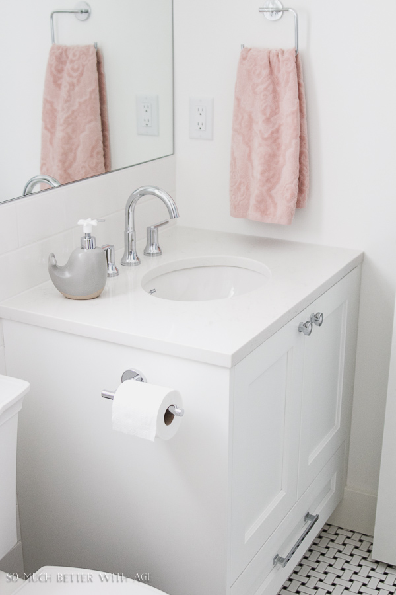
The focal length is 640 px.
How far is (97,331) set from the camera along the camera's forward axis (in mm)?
1299

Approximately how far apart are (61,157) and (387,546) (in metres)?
1.39

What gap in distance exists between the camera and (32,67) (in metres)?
1.41

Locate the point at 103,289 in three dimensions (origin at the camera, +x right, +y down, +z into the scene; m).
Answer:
(-0.22, -0.02, 1.47)

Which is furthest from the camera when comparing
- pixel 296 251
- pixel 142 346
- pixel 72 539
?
pixel 296 251

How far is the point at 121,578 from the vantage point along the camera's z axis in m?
1.21

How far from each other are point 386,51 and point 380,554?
138 centimetres

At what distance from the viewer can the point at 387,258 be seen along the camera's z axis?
178 cm

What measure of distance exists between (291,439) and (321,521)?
0.50m

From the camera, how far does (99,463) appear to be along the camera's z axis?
1410 millimetres

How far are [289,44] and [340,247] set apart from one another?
572 millimetres

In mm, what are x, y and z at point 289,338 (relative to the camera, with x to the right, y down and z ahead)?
(203, 92, 1424)

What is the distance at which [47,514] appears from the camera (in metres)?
1.54

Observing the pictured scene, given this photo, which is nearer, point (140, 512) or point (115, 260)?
point (140, 512)

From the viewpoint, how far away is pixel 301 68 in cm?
171

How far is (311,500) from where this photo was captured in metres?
1.77

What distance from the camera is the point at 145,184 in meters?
1.88

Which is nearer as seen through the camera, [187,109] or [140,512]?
[140,512]

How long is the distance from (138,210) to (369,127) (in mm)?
677

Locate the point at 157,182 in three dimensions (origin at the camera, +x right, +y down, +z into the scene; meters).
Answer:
(-0.12, -0.34, 1.93)

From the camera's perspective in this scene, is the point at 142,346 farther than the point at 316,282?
No

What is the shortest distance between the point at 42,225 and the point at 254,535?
0.86 meters

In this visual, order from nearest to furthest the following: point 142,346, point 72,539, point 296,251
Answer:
point 142,346
point 72,539
point 296,251
